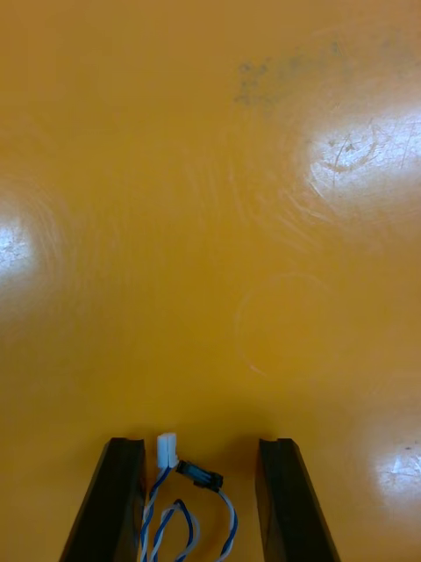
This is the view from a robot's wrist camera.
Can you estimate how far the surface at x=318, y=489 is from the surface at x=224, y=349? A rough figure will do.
5 cm

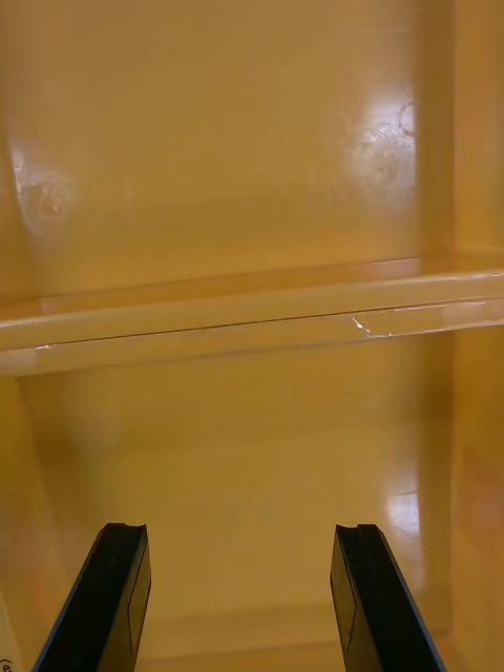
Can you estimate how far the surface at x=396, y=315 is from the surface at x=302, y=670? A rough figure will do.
30 cm

